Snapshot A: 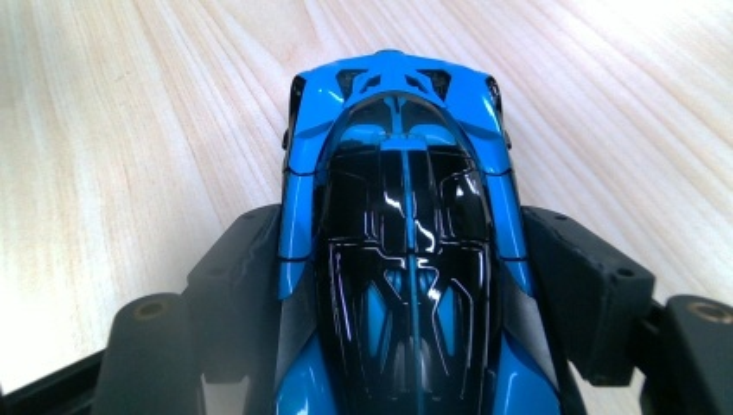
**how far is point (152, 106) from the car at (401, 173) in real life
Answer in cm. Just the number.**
12.5

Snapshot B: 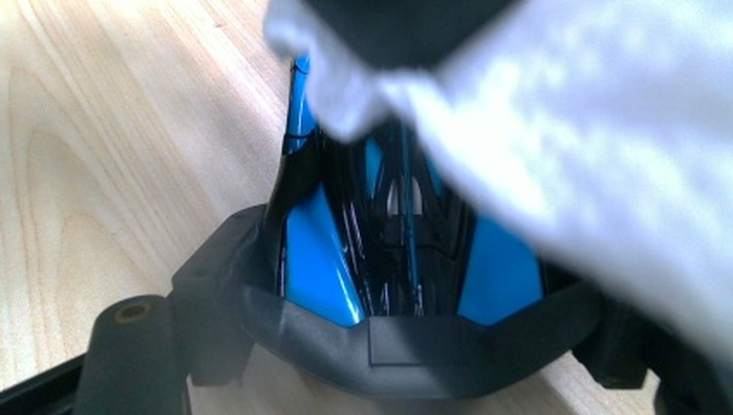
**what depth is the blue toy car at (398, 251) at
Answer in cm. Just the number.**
6.9

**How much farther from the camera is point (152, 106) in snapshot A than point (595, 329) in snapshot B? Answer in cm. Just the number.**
9.1

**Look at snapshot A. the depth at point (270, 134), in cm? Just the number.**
14.7

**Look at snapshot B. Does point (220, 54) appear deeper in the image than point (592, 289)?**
Yes.

